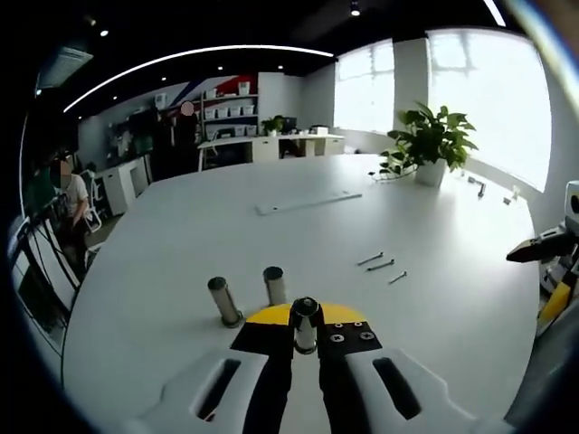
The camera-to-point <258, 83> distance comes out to 4.126 meters.
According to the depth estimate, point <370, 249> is 0.313 meters from the camera.
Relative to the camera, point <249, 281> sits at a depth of 0.248 meters.
